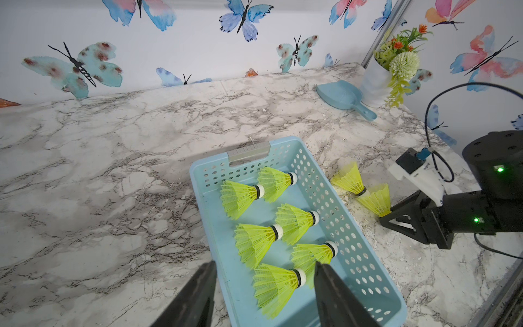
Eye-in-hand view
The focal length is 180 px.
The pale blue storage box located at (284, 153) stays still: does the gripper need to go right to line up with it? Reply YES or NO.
YES
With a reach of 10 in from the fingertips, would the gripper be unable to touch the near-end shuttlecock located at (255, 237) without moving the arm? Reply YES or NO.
NO
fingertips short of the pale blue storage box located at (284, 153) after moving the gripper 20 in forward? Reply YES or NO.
NO
